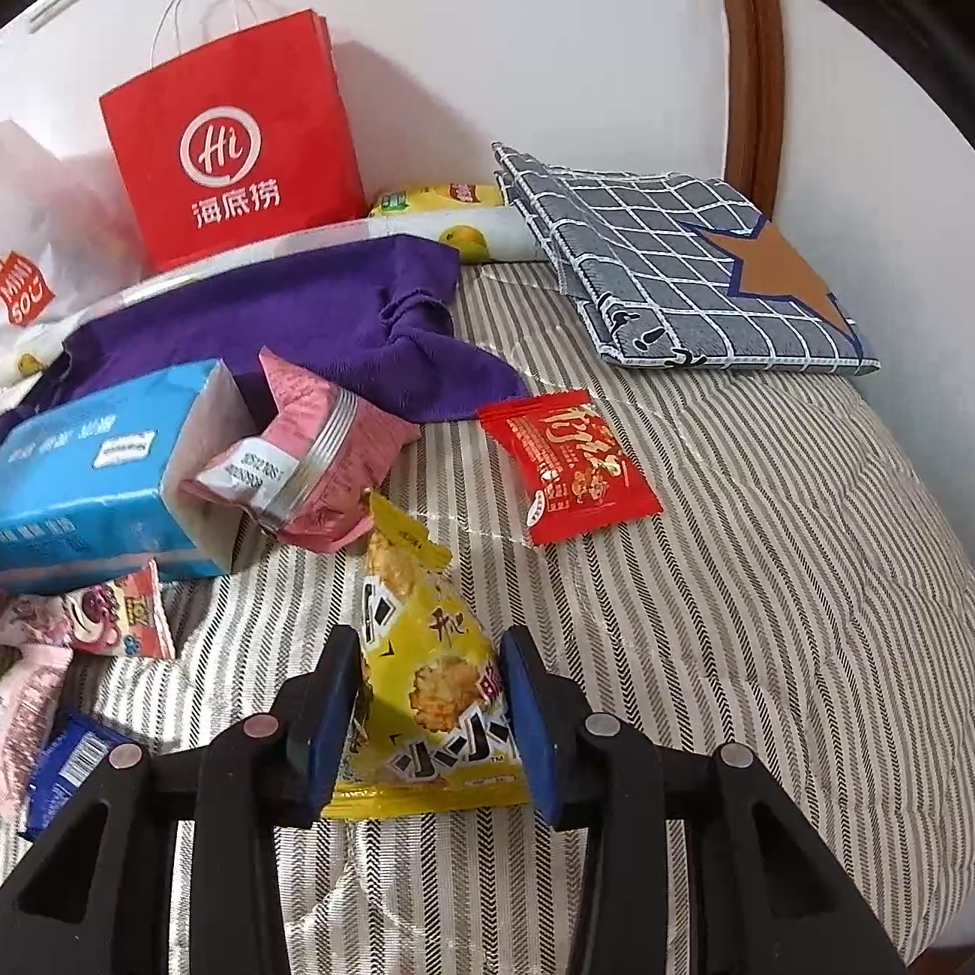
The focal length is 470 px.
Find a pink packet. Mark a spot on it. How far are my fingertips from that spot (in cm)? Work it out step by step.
Where the fingertips would meet: at (431, 649), depth ≈ 12.9 cm
Pink packet: at (299, 478), depth ≈ 15.0 cm
Ahead = object depth − fingertip depth = 15.0 − 12.9 = 2.1 cm
Right of the fingertips ≈ -4.4 cm
Down from the fingertips ≈ -5.1 cm
Distance = √(ahead² + right² + down²) = √(2.1² + (-4.4)² + (-5.1)²) = 7.1 cm
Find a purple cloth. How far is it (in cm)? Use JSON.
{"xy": [358, 313], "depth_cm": 29.6}
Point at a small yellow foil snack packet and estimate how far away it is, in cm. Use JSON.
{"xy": [428, 739], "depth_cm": 9.7}
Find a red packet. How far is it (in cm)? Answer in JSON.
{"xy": [586, 485], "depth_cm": 16.4}
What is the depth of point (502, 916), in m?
0.09
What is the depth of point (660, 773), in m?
0.06
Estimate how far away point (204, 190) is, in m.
0.32
